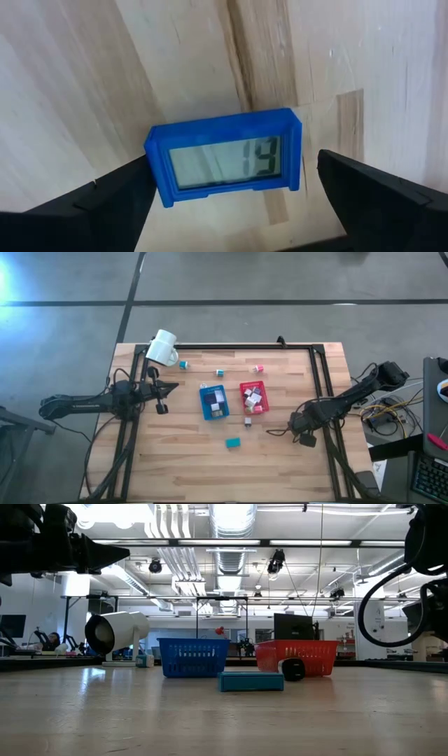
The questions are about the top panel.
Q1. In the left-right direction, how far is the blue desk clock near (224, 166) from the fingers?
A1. left 0.010 m

